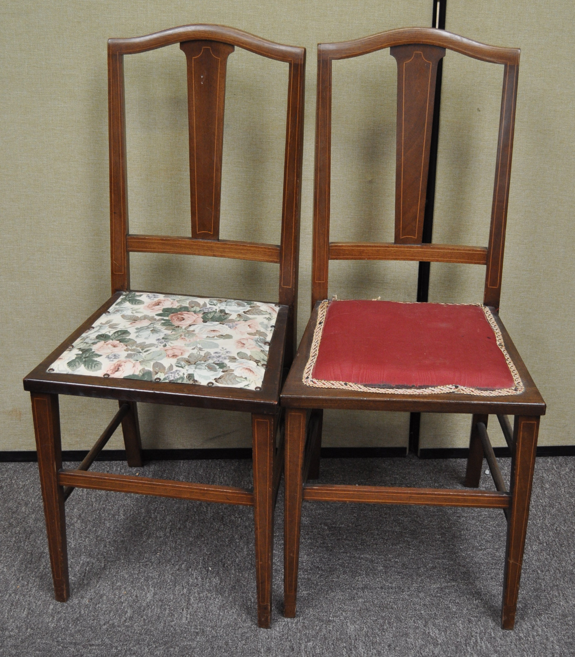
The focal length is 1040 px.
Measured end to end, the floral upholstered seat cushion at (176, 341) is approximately thirty-five centimetres.
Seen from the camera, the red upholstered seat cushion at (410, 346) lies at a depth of one hundred sixty centimetres.
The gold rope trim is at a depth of one hundred fifty-two centimetres.
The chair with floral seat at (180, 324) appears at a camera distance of one hundred sixty-eight centimetres.
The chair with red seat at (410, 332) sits one hundred sixty-four centimetres from the camera.
